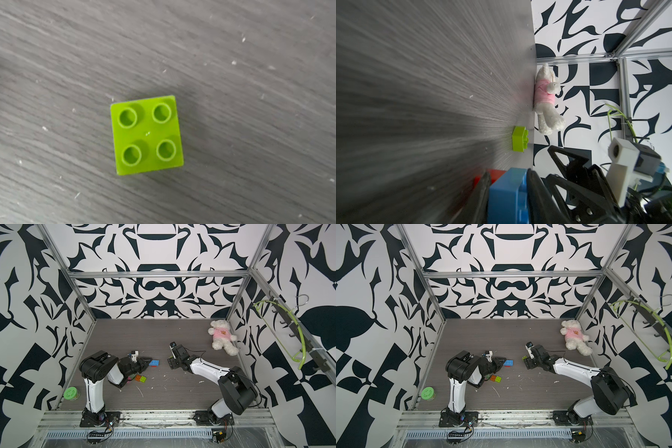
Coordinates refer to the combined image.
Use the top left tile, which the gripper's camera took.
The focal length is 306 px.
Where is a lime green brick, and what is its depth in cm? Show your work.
Location: (146, 133)
Edges: (114, 140), (180, 131)
Size in the image = √((180 − 114)² + (140 − 131)²) = 67 px
True size ≈ 3.0 cm
Depth = focal length × true size ÷ size in the image = 306 × 3.0 ÷ 67 = 13.7 cm
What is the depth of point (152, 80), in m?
0.17
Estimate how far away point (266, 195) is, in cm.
15.7
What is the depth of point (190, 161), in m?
0.16
